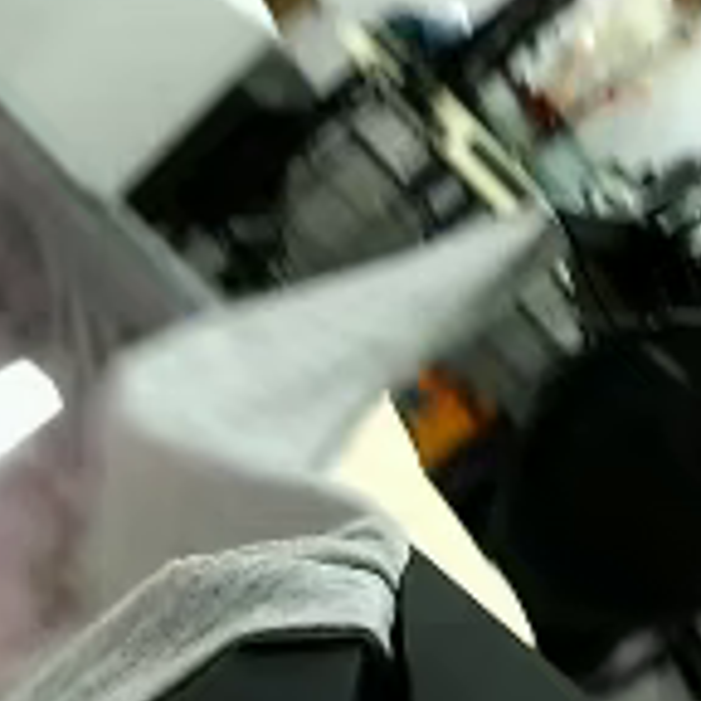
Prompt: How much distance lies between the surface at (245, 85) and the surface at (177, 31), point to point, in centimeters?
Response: around 33.7 centimeters

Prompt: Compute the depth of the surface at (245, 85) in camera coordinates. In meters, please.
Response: around 2.834 meters

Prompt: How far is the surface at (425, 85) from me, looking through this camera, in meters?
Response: around 2.678 meters

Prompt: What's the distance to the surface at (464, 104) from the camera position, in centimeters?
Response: around 325.9 centimeters

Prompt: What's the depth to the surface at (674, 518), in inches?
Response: around 66.4 inches

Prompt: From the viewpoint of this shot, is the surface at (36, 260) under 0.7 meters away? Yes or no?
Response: no

